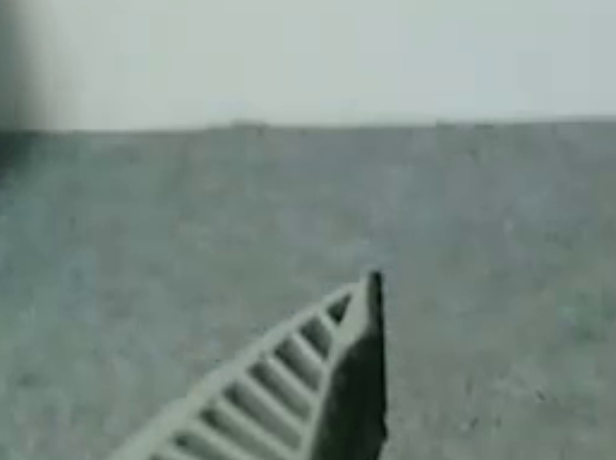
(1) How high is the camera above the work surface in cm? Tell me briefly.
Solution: The lens's height over the work surface is 30.1 cm.
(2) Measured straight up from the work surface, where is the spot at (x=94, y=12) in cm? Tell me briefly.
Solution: The spot at (x=94, y=12) is 6.7 cm above the work surface.
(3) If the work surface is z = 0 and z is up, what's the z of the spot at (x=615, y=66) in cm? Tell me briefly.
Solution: The spot at (x=615, y=66) is 2.9 cm above the work surface.
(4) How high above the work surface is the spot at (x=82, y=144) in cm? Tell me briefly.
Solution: The spot at (x=82, y=144) is 0.0 cm above the work surface.
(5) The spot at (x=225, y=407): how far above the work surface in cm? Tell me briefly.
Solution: Measured up from the work surface, the spot at (x=225, y=407) is at 22.6 cm.
